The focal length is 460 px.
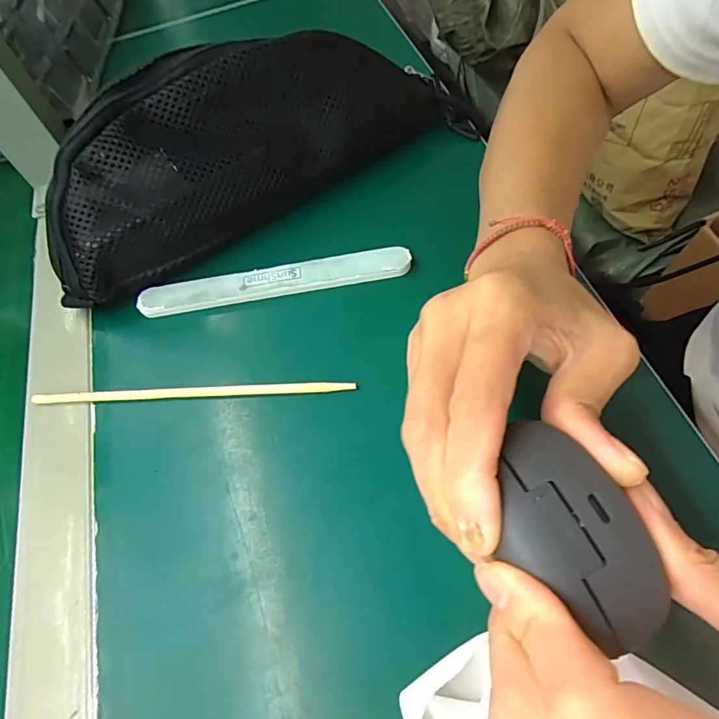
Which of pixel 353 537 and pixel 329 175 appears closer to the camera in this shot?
pixel 353 537

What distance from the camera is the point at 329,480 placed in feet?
0.773

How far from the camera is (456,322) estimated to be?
163 mm

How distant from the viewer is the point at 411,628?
0.201 metres

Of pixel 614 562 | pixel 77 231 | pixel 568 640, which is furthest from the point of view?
pixel 77 231

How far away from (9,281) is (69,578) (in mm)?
408

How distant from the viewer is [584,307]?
17.5 centimetres

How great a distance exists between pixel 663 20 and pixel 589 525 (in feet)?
0.824

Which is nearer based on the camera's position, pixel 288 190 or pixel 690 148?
pixel 288 190

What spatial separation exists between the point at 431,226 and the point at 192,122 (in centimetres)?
16.2

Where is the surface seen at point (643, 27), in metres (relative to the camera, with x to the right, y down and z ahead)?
(0.147, -0.172, 0.240)

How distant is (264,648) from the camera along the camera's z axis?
7.93 inches

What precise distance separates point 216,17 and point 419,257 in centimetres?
41.8

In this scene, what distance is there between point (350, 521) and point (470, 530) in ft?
0.334

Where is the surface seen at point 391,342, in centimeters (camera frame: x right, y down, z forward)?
(1.9, -1.0, 26.8)

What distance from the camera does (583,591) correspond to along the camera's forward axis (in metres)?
0.127

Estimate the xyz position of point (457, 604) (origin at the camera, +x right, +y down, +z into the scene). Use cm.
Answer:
(4.2, 10.6, 20.1)

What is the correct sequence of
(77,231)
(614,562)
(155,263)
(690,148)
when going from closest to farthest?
(614,562) → (77,231) → (155,263) → (690,148)

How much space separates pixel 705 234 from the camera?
65.7cm

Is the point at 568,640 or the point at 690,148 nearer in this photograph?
the point at 568,640

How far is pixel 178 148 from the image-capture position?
275 mm

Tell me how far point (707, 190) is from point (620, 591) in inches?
44.50

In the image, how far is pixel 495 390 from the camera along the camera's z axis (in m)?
0.142
